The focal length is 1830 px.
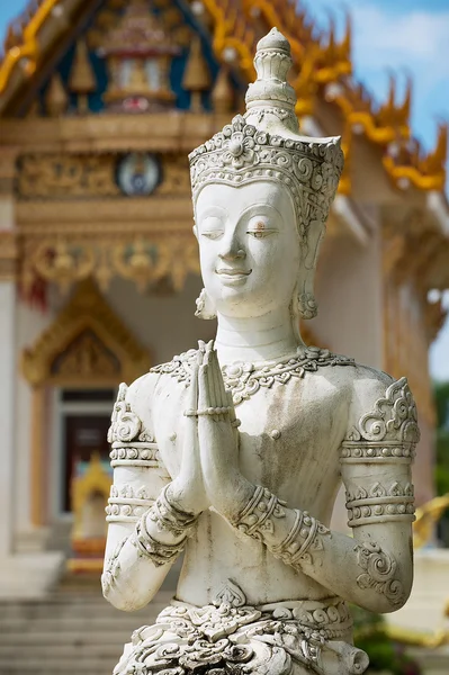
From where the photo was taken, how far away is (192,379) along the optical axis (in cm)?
425

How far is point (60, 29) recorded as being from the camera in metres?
14.4

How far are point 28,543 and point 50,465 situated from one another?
89cm

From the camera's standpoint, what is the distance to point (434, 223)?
16312mm

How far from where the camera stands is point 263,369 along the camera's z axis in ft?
14.8

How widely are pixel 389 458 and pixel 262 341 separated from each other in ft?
1.49

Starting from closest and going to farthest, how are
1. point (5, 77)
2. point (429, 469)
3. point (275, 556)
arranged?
point (275, 556) → point (5, 77) → point (429, 469)

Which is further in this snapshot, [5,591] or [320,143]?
[5,591]

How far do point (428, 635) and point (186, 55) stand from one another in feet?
16.0

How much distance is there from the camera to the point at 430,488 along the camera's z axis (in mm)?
20156

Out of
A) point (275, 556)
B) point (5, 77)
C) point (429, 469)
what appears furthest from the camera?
point (429, 469)

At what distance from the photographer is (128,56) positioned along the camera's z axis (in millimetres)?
14422

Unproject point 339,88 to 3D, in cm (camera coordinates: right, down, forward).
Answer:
(88, -190, 1395)

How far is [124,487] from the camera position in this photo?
15.0 feet

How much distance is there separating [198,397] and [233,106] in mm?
10168

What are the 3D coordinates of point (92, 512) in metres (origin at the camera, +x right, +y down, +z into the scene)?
(-1.08, 1.44, 15.01)

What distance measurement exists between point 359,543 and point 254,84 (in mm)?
1235

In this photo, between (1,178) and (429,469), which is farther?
(429,469)

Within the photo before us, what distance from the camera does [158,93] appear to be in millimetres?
14234

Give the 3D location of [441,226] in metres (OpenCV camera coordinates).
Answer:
(1.95, -1.00, 16.41)

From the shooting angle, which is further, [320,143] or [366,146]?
[366,146]

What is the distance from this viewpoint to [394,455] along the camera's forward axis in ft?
14.5

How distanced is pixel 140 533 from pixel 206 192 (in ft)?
2.92
